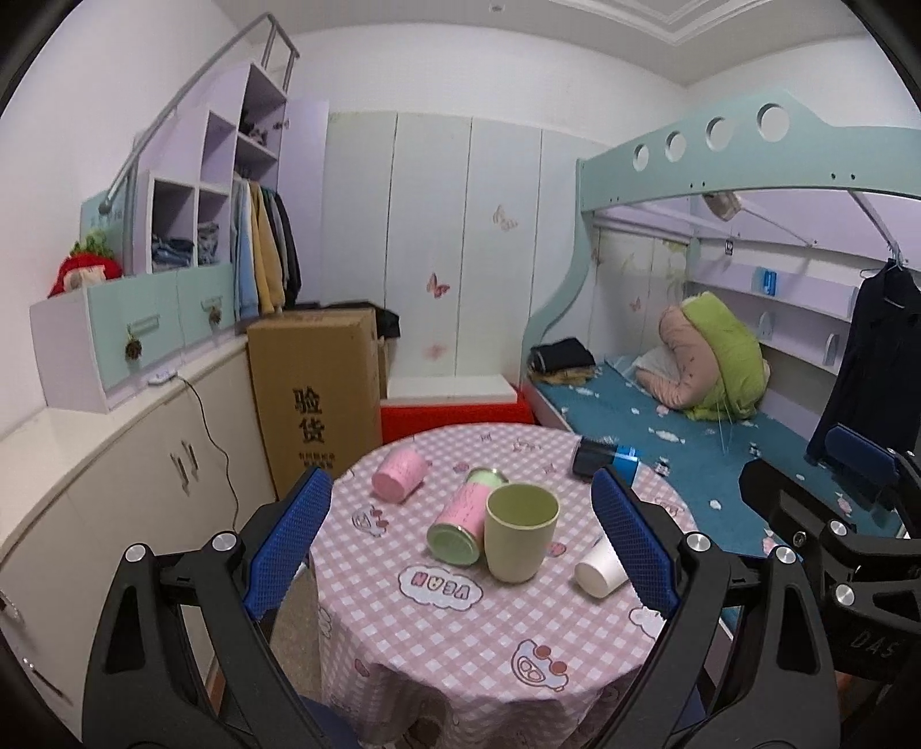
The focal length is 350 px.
Prompt: Give your best guess for how wide the small pink cup at <404, 469> is. Reply in plain English.
Response: The physical width of the small pink cup at <404, 469> comes out to 2.5 inches.

Prompt: What is the true 3D distance from the small pink cup at <404, 469> to the white paper cup at <599, 573>? Reply in plain English.
Response: Measured point to point, the small pink cup at <404, 469> and the white paper cup at <599, 573> are 12.0 inches apart.

Prompt: Need the farther of the white paper cup at <599, 573> and the small pink cup at <404, 469> from the camera. Reply in plain English.
Response: Between the white paper cup at <599, 573> and the small pink cup at <404, 469>, the more distant from the lens is the small pink cup.

